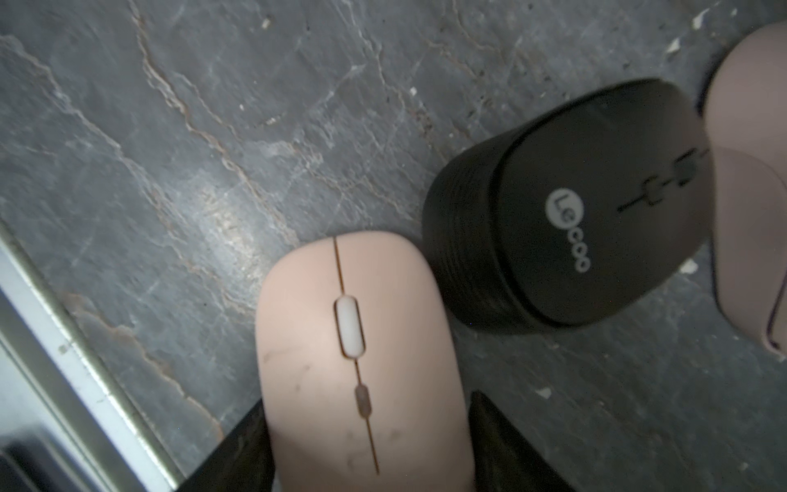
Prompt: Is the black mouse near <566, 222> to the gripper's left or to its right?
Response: right

